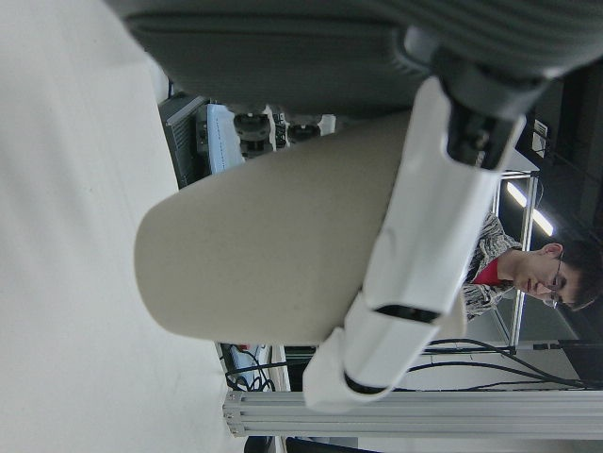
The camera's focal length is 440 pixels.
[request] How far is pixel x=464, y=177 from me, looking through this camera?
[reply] Somewhere near 7.4 centimeters.
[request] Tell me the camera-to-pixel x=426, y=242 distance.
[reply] About 8.1 centimeters.
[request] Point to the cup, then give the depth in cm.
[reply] x=264, y=250, 11.2 centimeters
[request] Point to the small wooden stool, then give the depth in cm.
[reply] The camera can't see the small wooden stool from here.
